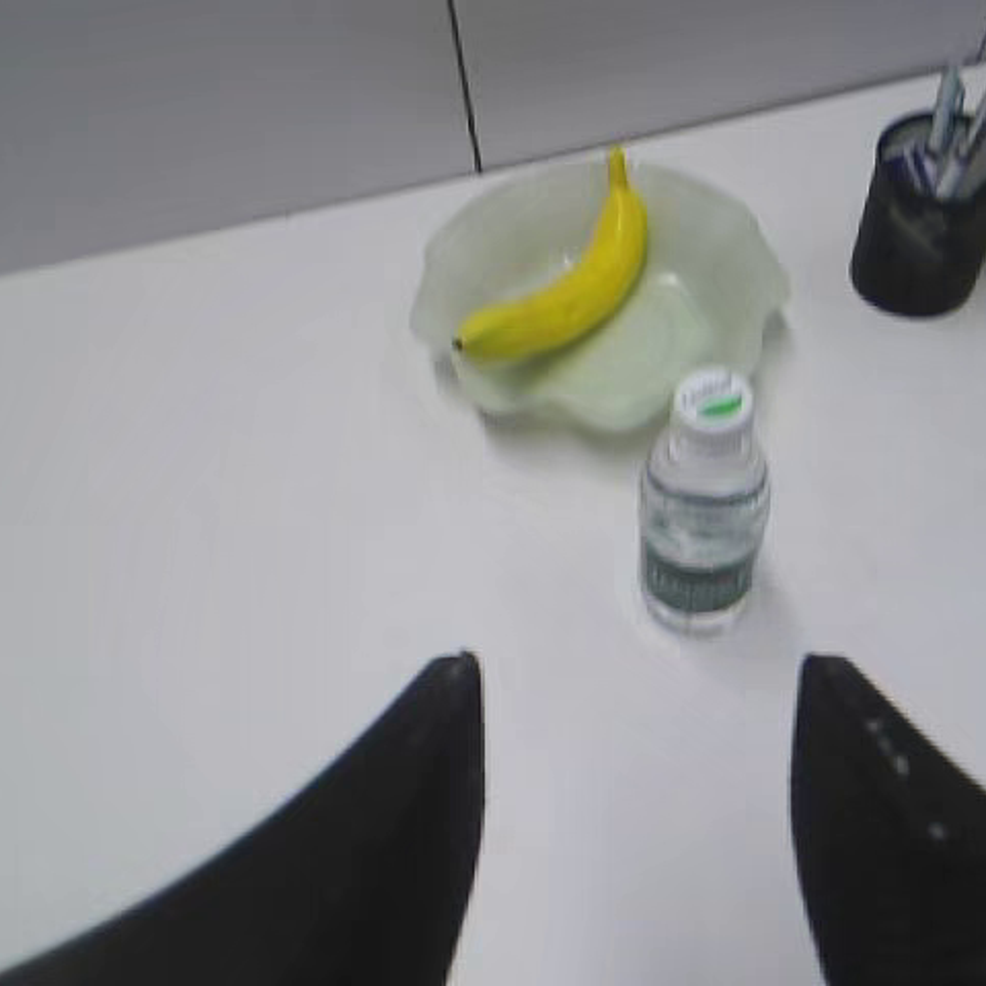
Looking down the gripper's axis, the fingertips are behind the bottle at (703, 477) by 276 millimeters.
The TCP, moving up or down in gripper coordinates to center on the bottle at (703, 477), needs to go 79 millimeters down.
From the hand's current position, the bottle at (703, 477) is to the right.
